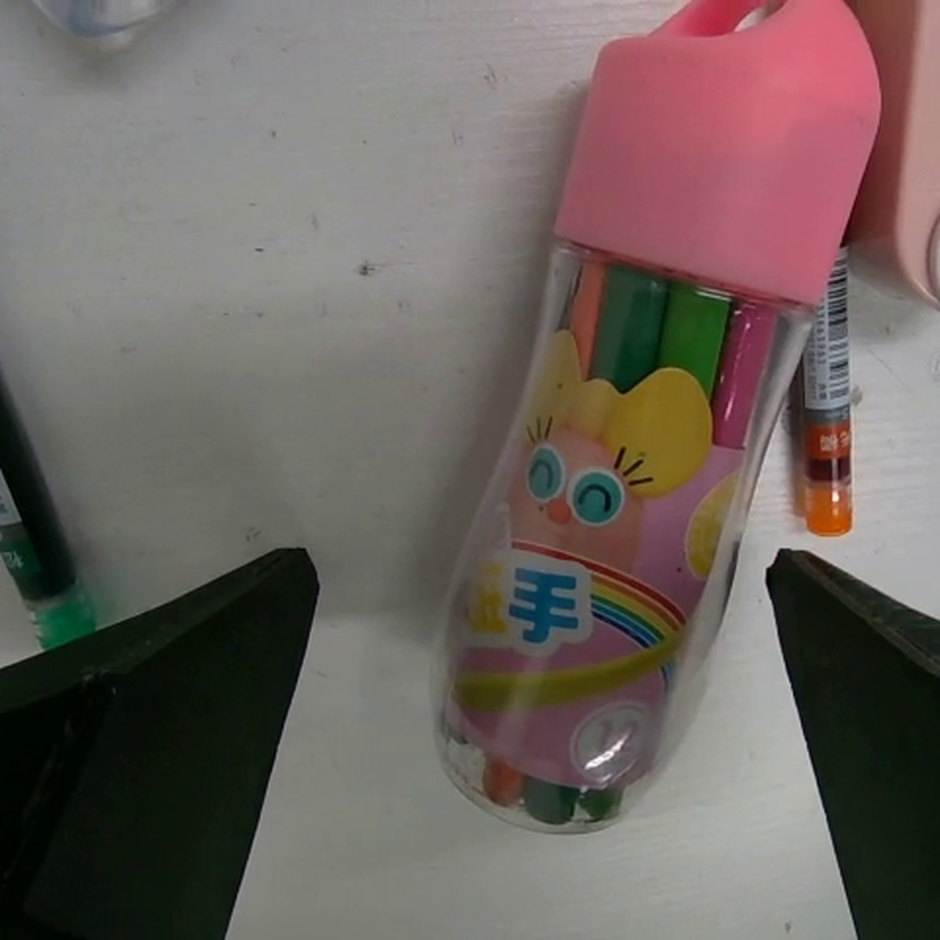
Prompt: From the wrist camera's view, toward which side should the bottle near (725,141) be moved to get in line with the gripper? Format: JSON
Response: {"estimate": "left"}

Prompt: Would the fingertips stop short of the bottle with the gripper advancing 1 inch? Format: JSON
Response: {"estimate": false}

